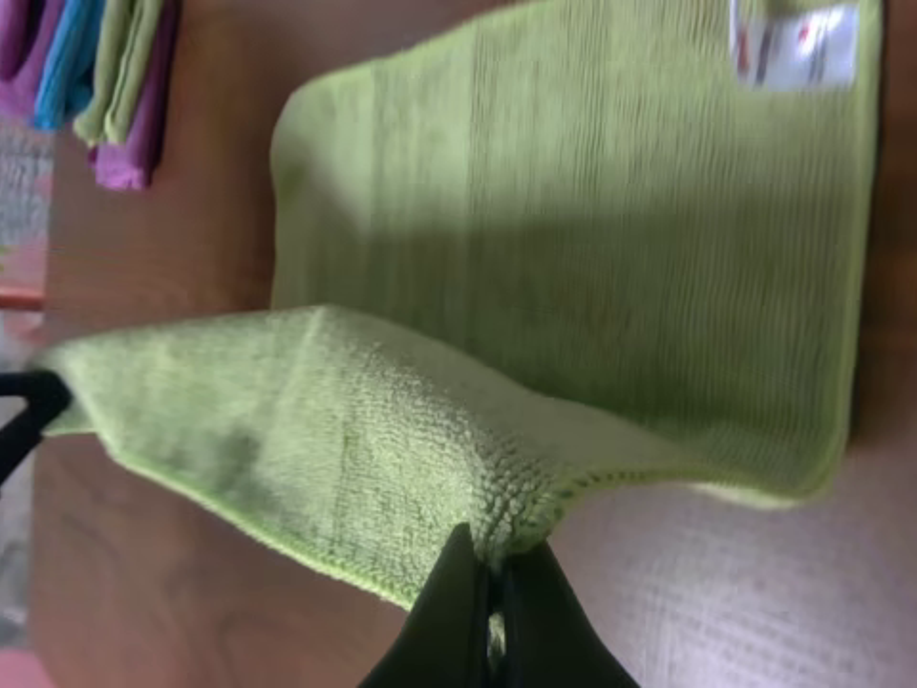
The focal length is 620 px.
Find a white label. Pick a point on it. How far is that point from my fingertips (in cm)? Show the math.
Where the fingertips would meet: at (486, 569), depth: about 9.5 cm
White label: at (791, 50), depth: about 16.8 cm
Ahead = object depth - fingertip depth = 16.8 - 9.5 = 7.3 cm
Right of the fingertips: about 8.4 cm
Down from the fingertips: about -11.4 cm
Straight-line distance = sqrt(ahead^2 + right^2 + down^2) = sqrt(7.3^2 + 8.4^2 + (-11.4)^2) = 15.9 cm
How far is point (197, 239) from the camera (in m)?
0.454
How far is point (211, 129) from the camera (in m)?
0.443
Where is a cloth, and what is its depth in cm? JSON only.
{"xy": [558, 327], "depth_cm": 22.0}
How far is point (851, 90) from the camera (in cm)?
15.8
